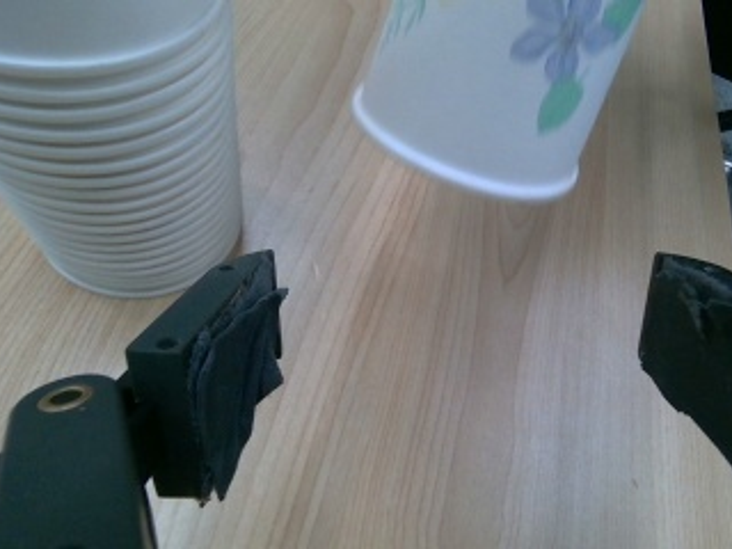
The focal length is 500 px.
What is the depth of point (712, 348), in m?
0.07
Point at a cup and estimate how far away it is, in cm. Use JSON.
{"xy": [481, 94], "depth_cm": 11.2}
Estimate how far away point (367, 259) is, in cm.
21.0
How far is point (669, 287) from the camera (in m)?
0.08
